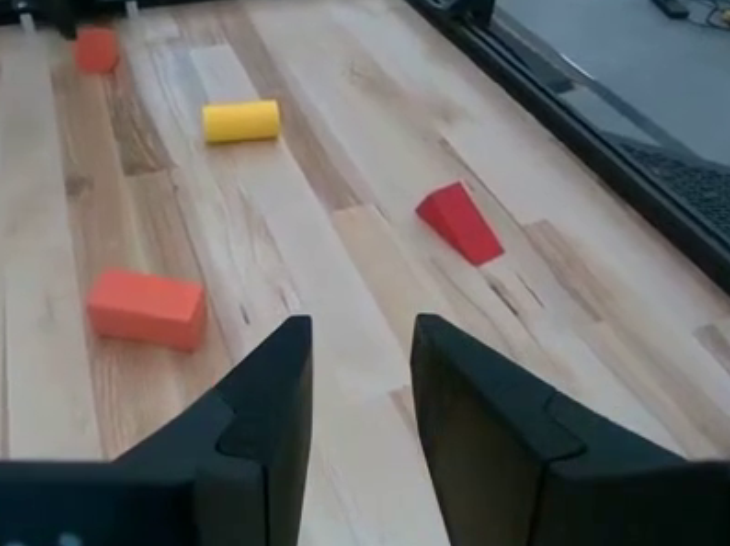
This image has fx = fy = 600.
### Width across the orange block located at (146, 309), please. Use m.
That'd be about 0.038 m.

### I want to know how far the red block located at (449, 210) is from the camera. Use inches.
It's 16.4 in away.

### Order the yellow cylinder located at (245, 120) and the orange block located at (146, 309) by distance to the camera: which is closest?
the orange block

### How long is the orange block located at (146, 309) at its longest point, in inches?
around 2.6 in

